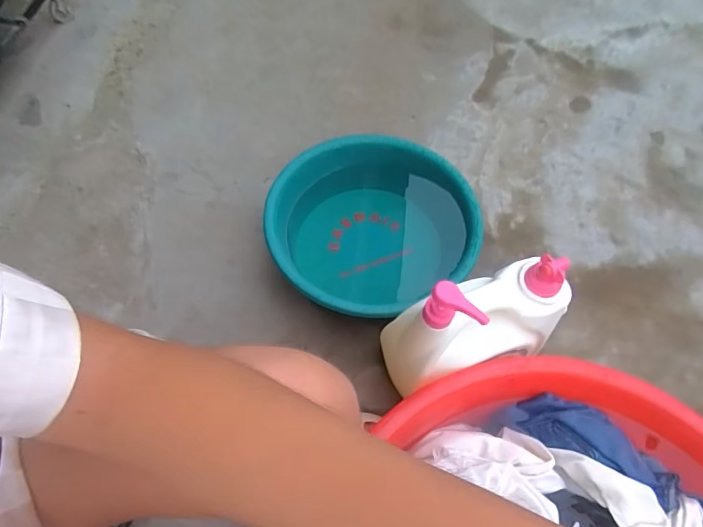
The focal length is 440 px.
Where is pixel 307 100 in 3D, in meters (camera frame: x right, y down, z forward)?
(-0.106, -0.385, 1.104)

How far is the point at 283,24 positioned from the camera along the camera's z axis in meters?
1.300

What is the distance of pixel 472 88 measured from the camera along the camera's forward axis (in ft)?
3.607

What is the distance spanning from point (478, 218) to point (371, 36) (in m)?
0.692

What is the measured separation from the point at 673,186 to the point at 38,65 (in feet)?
4.983

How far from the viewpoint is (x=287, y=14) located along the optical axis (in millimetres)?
1279

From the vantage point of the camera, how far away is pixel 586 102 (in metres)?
1.096

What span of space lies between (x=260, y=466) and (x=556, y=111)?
3.728ft

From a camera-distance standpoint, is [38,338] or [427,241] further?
[427,241]

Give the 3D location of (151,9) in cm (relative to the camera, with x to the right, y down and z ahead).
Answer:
(-56.1, -70.7, 133.0)

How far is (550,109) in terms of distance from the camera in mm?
1086

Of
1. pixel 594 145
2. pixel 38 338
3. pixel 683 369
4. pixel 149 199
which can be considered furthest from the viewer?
pixel 594 145

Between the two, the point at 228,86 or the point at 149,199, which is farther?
the point at 228,86

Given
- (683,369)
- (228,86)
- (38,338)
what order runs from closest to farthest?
(38,338) < (683,369) < (228,86)

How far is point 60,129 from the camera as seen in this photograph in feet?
3.486

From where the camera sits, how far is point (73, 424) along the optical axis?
19.7 cm

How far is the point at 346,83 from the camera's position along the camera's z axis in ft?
3.621

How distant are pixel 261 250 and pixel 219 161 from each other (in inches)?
9.73

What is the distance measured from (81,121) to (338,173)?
0.665 m

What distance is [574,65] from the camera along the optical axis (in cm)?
117.0

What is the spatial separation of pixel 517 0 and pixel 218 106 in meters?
0.853

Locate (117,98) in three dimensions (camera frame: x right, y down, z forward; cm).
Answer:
(-56.3, -39.3, 112.0)

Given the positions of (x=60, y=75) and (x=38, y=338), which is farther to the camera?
(x=60, y=75)
